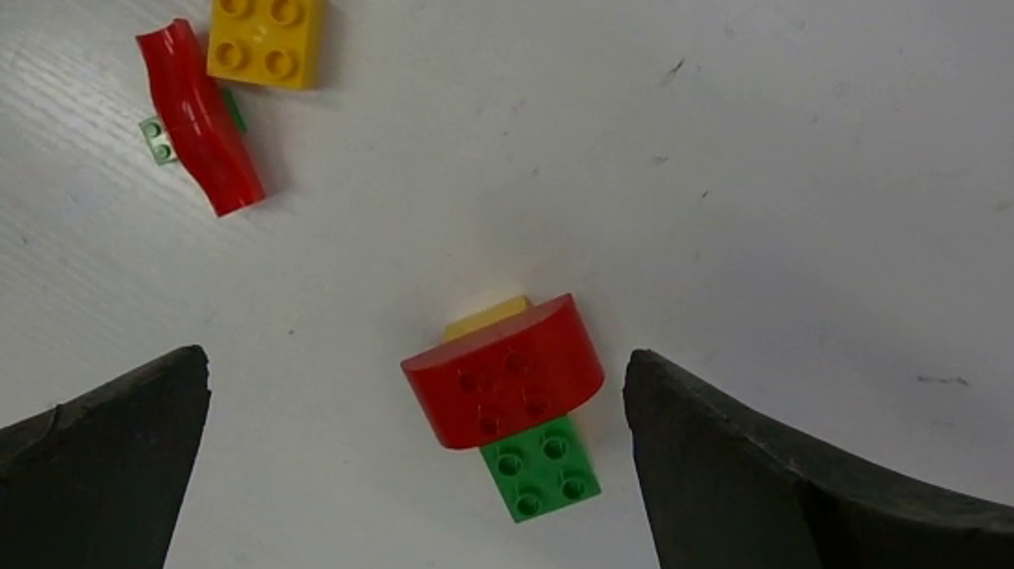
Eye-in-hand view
If this photo were rotated 90 degrees counterclockwise, would the yellow lego located at (266,23) be above or below the green brick located at (542,467)?
Answer:
below
Copying the photo's arrangement of the yellow lego located at (266,23) and the green brick located at (542,467) onto a shelf, which side would the yellow lego located at (266,23) occupy, right or left?
Answer:
left
